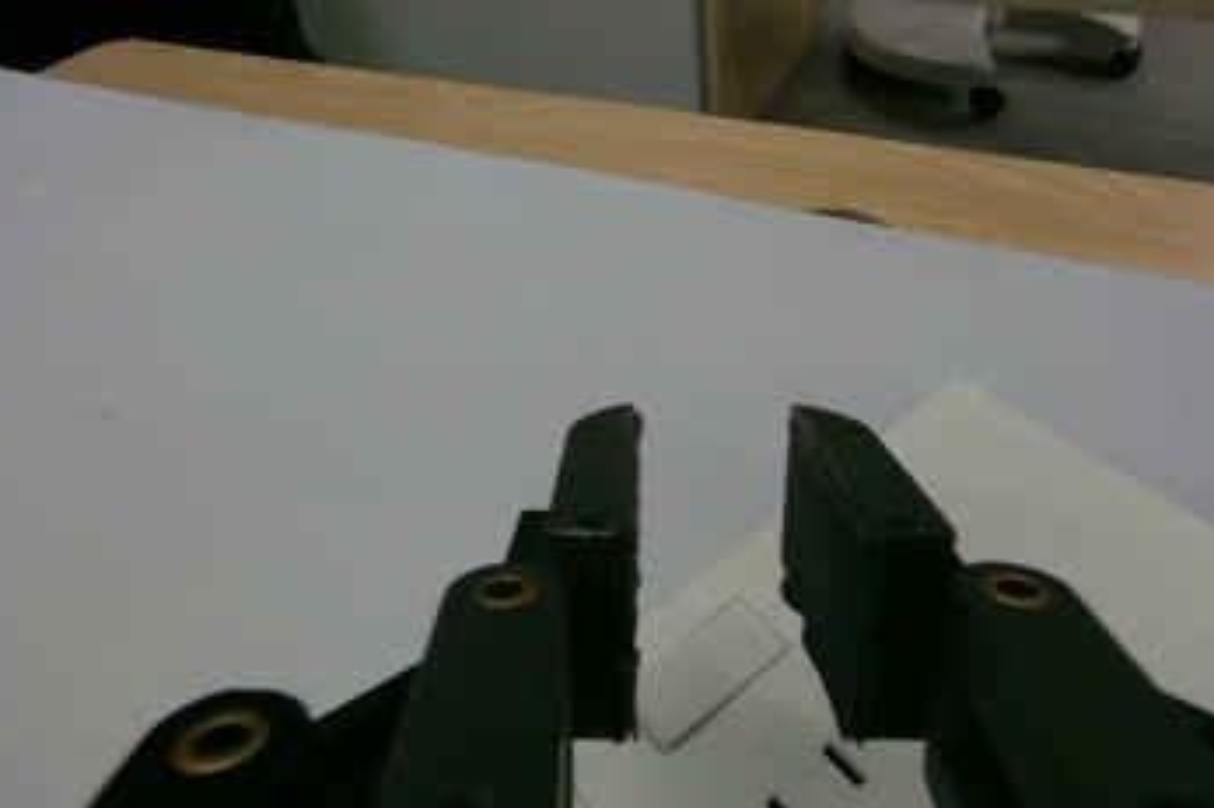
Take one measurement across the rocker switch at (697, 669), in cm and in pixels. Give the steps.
Actual size ≈ 1.3 cm
Edges: (677, 646), (727, 704)
Size in pixels = √((727 - 677)² + (704 - 646)²) = 77 px
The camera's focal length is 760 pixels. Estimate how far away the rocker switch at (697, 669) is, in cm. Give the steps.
Distance = focal length × actual size / size in pixels = 760 × 1.3 / 77 = 12.8 cm
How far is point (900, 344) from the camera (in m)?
0.220
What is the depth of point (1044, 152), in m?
1.423
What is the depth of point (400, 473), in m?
0.204
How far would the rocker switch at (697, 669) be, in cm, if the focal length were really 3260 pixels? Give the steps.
Distance = focal length × actual size / size in pixels = 3260 × 1.3 / 77 = 55.0 cm
